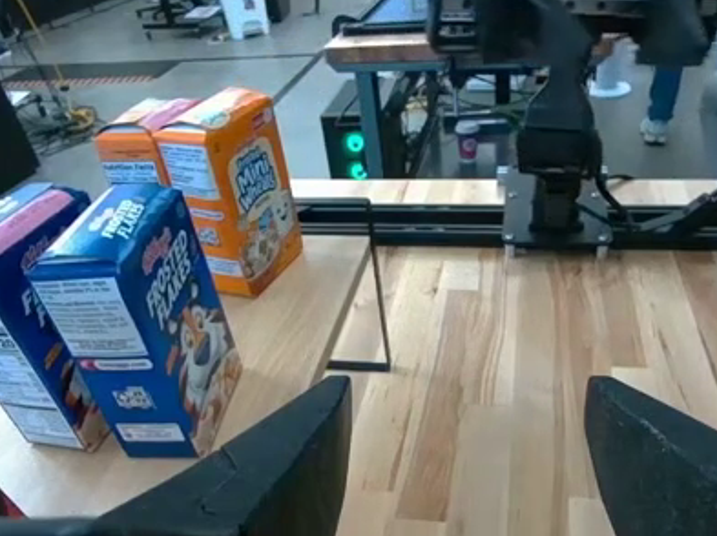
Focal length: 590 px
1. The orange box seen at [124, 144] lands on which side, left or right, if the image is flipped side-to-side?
right
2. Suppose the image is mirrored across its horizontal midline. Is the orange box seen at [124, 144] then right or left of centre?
left
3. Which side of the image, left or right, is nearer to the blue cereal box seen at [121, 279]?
left
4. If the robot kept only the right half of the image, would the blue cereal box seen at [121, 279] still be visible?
no
